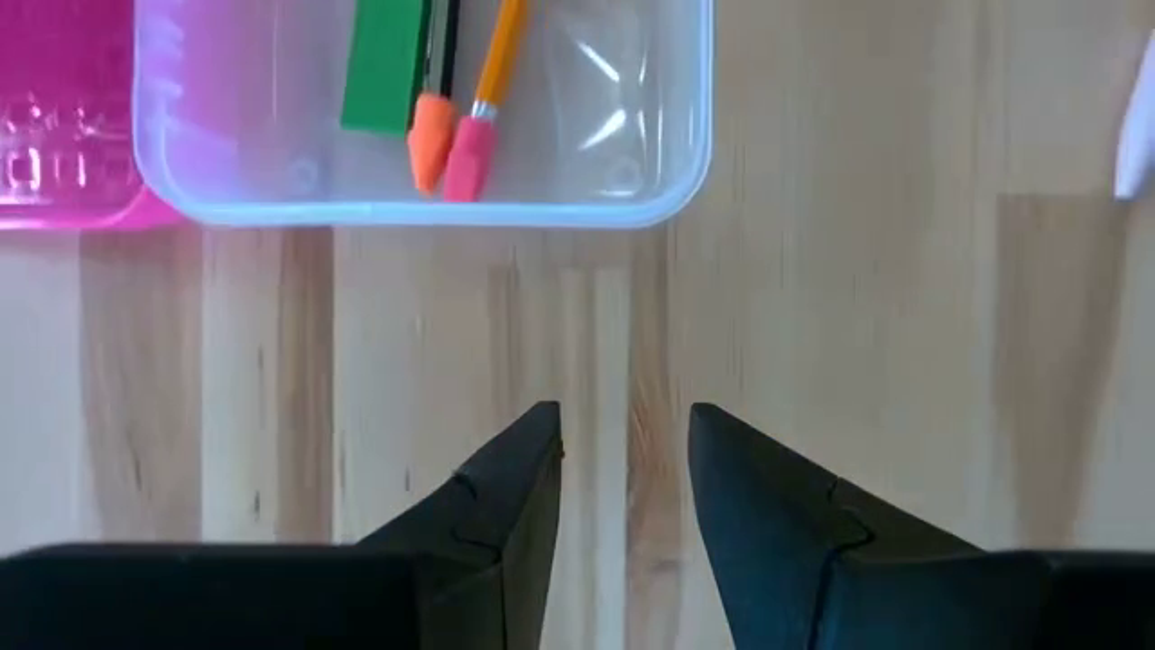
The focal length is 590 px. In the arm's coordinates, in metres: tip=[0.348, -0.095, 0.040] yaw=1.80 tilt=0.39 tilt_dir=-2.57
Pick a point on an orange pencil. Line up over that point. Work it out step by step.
Orange pencil: pixel (475, 143)
Going straight down, the gripper lands at: (646, 403)
Offset right in the image ≈ -0.044 m
Offset up in the image ≈ 0.071 m
Image right, in the arm's axes = (cos(yaw), sin(yaw)) = (cos(1.80), sin(1.80)) = (-0.227, 0.974)
Image up, in the arm's axes = (-sin(yaw), cos(yaw)) = (-0.974, -0.227)
Move = offset right × image right + offset up × image up = -0.044 × (-0.227, 0.974) + 0.071 × (-0.974, -0.227) = (-0.059, -0.059) m
New position = tip + move = (0.348, -0.095) + (-0.059, -0.059) = (0.289, -0.154) m
Length of the move = √((-0.059)² + (-0.059)²) = 0.083 m
Already lined up (within 0.02 m)? 0.083 ≥ 0.02, so no
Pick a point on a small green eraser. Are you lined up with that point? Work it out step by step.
Small green eraser: pixel (390, 73)
Going straight down, the gripper lands at: (646, 403)
Offset right in the image ≈ -0.068 m
Offset up in the image ≈ 0.092 m
Image right, in the arm's axes = (cos(yaw), sin(yaw)) = (cos(1.80), sin(1.80)) = (-0.227, 0.974)
Image up, in the arm's axes = (-sin(yaw), cos(yaw)) = (-0.974, -0.227)
Move = offset right × image right + offset up × image up = -0.068 × (-0.227, 0.974) + 0.092 × (-0.974, -0.227) = (-0.074, -0.087) m
New position = tip + move = (0.348, -0.095) + (-0.074, -0.087) = (0.274, -0.182) m
Length of the move = √((-0.074)² + (-0.087)²) = 0.114 m
Lined up (within 0.02 m)? 0.114 ≥ 0.02, so no
